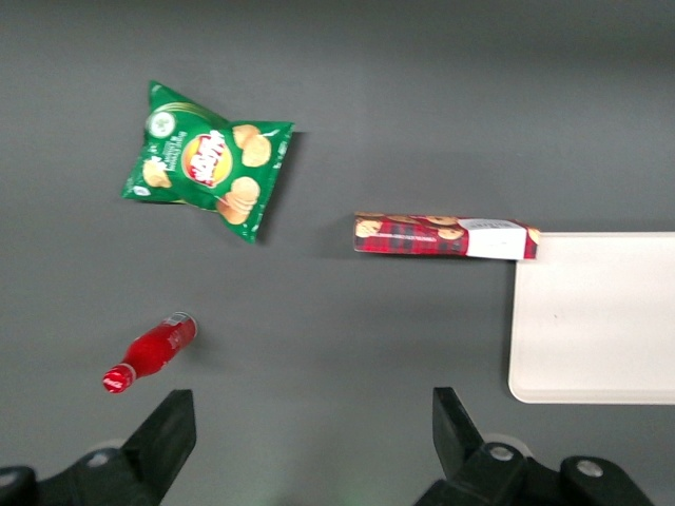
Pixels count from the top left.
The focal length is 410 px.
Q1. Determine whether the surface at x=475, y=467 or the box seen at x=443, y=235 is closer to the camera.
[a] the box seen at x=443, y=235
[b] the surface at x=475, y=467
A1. b

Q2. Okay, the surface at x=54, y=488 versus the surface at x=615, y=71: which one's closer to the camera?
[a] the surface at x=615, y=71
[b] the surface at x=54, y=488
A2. b

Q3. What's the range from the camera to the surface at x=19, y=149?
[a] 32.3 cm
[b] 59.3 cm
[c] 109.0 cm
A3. b

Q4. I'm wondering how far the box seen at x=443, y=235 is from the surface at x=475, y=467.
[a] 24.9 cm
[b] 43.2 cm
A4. b

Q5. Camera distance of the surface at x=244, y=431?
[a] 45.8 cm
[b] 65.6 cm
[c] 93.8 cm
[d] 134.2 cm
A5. b

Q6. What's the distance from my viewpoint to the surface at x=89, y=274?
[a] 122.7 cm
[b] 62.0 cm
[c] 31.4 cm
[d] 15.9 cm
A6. b

